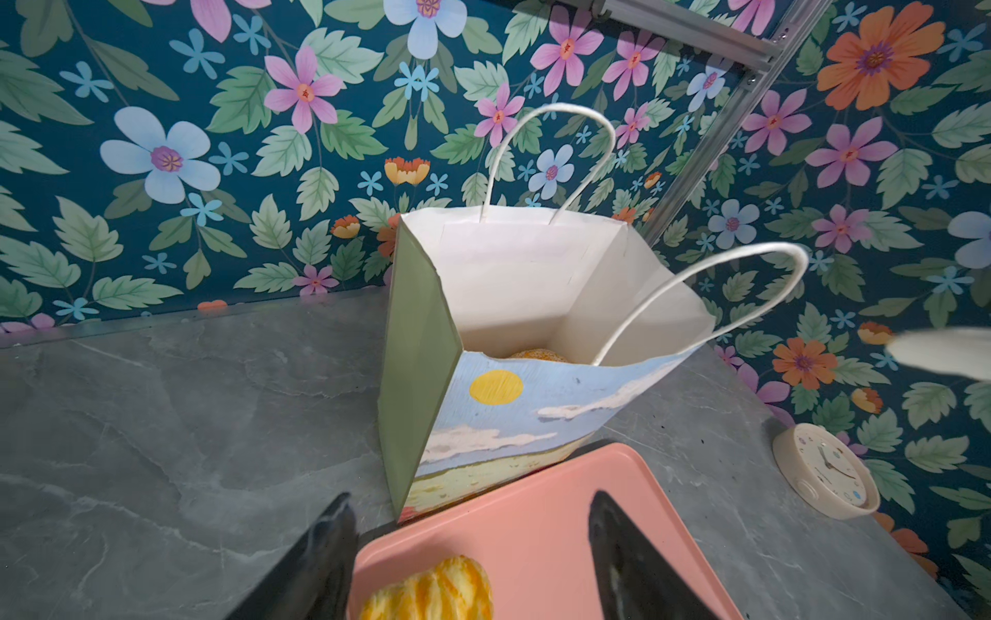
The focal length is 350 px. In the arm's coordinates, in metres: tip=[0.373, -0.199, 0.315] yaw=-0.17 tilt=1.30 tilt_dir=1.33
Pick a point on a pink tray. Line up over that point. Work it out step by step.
Pink tray: at (536, 536)
Where the gripper would land: below the image
Gap right in the image ≈ 0.150 m
Gap up in the image ≈ 0.086 m
Image right, in the arm's axes = (cos(yaw), sin(yaw)) = (cos(-0.17), sin(-0.17)) = (0.986, -0.169)
Image up, in the arm's axes = (-sin(yaw), cos(yaw)) = (0.169, 0.986)
Move = gap right × image right + gap up × image up = 0.150 × (0.986, -0.169) + 0.086 × (0.169, 0.986) = (0.162, 0.059) m
Goal = tip + move = (0.373, -0.199) + (0.162, 0.059) = (0.535, -0.140) m
Distance to move = √(0.162² + 0.059²) = 0.172 m
Lined up to begin with (within 0.02 m)? 0.172 ≥ 0.02, so no
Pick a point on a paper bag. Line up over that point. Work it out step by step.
Paper bag: at (515, 408)
Where the gripper would land: below the image
Gap right in the image ≈ 0.048 m
Gap up in the image ≈ 0.085 m
Image right, in the arm's axes = (cos(yaw), sin(yaw)) = (cos(-0.17), sin(-0.17)) = (0.986, -0.169)
Image up, in the arm's axes = (-sin(yaw), cos(yaw)) = (0.169, 0.986)
Move = gap right × image right + gap up × image up = 0.048 × (0.986, -0.169) + 0.085 × (0.169, 0.986) = (0.062, 0.076) m
Goal = tip + move = (0.373, -0.199) + (0.062, 0.076) = (0.435, -0.123) m
Distance to move = √(0.062² + 0.076²) = 0.098 m
Lined up to begin with (within 0.02 m)? 0.098 ≥ 0.02, so no
